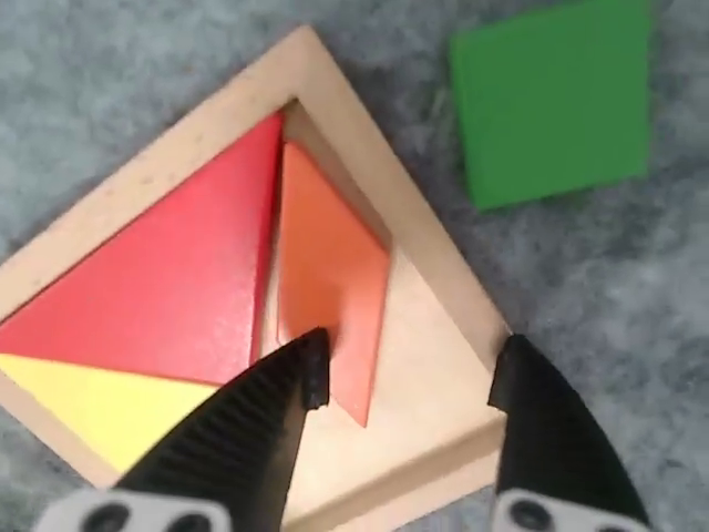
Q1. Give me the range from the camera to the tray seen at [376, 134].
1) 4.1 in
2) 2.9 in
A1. 1

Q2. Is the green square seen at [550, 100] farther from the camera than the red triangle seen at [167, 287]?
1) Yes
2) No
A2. 2

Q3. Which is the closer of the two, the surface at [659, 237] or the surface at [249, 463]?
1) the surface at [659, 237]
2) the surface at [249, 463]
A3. 2

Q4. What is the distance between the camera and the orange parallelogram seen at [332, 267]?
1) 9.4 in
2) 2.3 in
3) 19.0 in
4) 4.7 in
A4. 4

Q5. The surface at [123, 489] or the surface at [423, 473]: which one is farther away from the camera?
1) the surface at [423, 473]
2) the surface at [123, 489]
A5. 1

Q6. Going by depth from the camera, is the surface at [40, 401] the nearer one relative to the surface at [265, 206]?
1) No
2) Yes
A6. 1

